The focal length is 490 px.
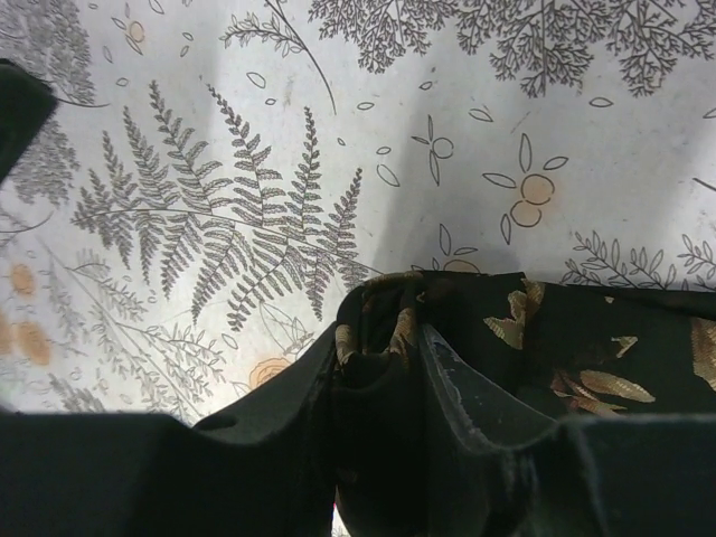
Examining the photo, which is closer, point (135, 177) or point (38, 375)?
point (135, 177)

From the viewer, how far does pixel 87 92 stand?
0.212 meters

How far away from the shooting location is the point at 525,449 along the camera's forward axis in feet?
0.136

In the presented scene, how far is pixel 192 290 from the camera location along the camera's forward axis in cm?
21.6

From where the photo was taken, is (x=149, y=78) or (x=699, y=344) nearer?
(x=699, y=344)

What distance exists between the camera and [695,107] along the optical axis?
11.8cm

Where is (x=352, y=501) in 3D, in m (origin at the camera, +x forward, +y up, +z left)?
(0.110, -0.053, 0.001)

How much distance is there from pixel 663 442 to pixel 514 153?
122 millimetres

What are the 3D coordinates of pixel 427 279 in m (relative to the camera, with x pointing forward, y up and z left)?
(0.154, -0.003, -0.022)

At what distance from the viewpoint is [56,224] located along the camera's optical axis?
247 millimetres

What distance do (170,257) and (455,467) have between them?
181mm

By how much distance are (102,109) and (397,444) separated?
7.47 inches

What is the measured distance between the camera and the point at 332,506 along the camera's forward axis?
10.7 cm

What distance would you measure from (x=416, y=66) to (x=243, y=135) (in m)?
0.071

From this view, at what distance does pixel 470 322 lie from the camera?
0.474 ft

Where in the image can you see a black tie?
(600, 347)

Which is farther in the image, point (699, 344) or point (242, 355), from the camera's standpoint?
point (242, 355)

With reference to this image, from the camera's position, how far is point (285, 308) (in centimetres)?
19.5
